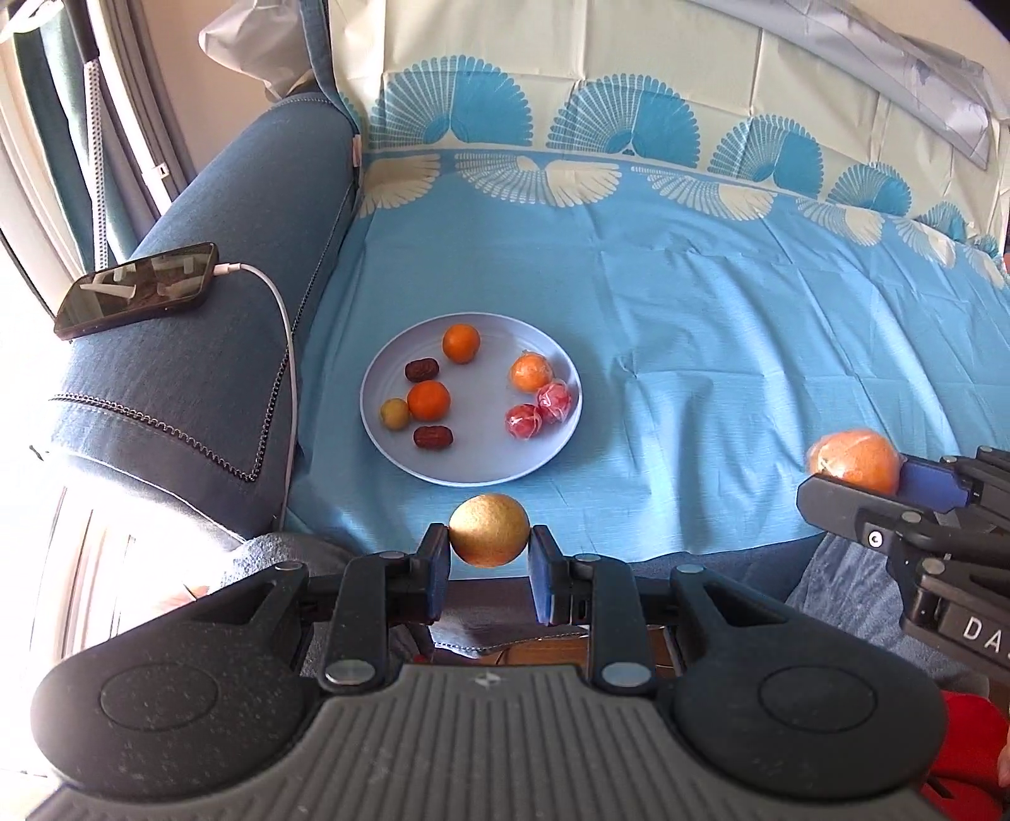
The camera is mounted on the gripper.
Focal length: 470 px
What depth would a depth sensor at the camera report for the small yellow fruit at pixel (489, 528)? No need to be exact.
15 centimeters or so.
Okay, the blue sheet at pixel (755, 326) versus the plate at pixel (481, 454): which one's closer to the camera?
The plate is in front.
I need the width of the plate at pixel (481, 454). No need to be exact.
Something like 20 centimeters.
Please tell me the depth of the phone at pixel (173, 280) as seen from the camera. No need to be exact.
That's 31 centimeters.
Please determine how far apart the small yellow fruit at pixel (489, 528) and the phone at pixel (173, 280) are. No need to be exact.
Looks like 34 centimeters.
